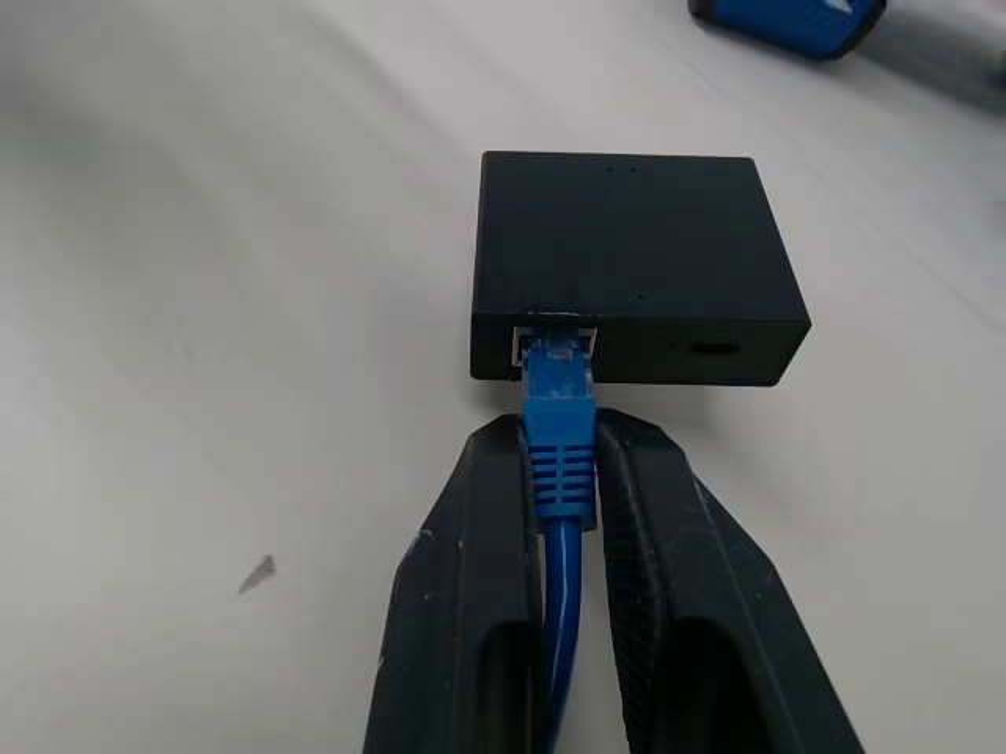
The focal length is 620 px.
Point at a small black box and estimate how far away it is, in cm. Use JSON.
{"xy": [635, 261], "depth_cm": 10.8}
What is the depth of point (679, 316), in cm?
10.0
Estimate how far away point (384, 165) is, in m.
0.183
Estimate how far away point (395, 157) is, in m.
0.186
